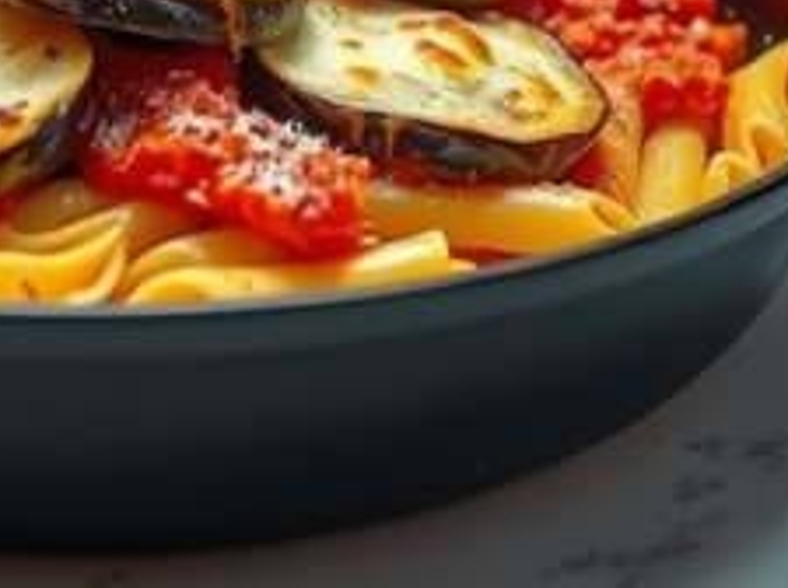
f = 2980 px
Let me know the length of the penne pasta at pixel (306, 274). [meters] I make the penne pasta at pixel (306, 274) about 0.063 meters.
